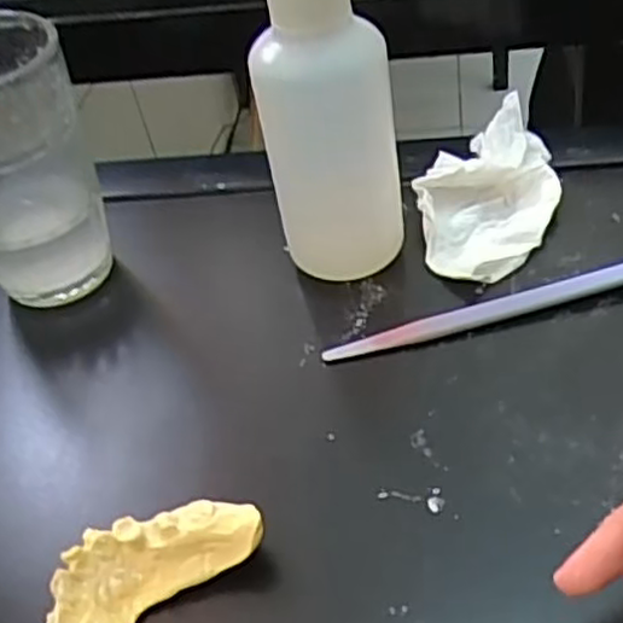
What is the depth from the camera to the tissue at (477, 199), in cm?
34.6
